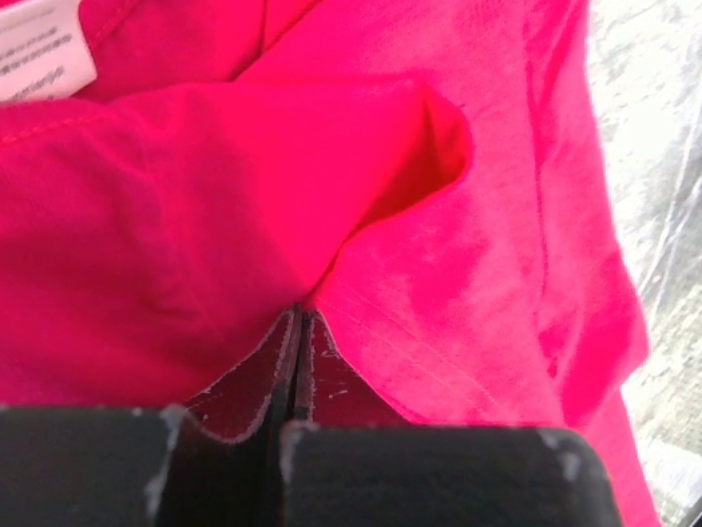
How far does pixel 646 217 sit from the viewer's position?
0.934 ft

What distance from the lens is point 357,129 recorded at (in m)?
0.143

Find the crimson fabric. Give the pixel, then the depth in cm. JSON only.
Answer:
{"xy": [488, 296], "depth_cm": 18.3}

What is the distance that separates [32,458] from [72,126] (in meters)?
0.087

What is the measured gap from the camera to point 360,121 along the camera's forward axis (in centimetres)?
14.3

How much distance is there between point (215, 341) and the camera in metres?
0.138

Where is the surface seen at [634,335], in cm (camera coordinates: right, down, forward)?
(13.5, 3.4, 25.5)

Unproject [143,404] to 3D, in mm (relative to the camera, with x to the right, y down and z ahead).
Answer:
(-53, 36, 130)

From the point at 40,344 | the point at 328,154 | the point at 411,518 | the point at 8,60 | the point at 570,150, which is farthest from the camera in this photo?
the point at 570,150

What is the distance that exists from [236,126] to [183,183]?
0.72 inches

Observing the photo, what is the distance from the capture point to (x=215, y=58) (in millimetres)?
119

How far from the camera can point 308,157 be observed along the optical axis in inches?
5.37

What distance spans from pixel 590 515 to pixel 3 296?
0.370ft

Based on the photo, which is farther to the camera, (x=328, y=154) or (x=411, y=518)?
(x=328, y=154)

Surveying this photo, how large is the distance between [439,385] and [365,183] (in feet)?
0.263

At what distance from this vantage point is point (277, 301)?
14.4 centimetres

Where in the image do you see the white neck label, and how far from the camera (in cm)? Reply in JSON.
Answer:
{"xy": [7, 48], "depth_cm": 8.7}

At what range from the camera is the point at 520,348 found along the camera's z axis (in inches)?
8.08

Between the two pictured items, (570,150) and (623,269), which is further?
(623,269)
